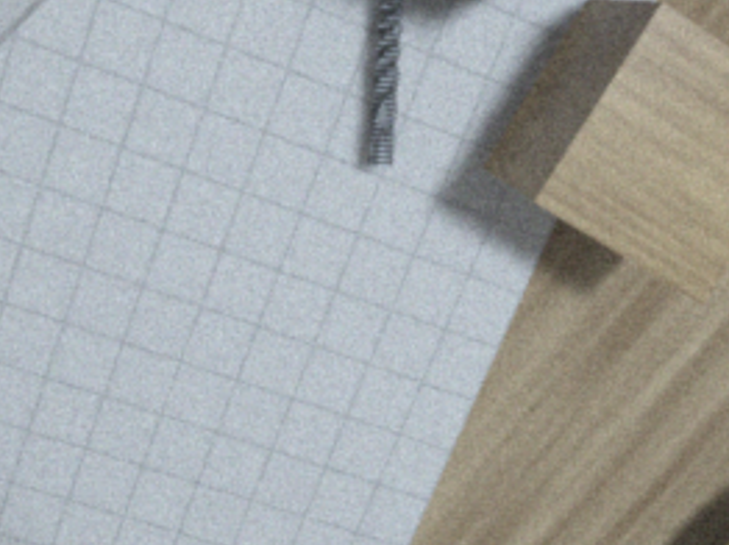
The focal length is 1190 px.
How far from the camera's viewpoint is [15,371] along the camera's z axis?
0.878 ft

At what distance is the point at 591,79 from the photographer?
240 millimetres

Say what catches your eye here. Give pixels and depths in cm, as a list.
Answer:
- block [658,140]: 23.3 cm
- bolt [388,57]: 25.6 cm

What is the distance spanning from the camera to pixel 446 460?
28.9cm

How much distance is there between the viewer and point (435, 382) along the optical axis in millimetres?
283

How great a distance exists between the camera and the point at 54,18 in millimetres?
252
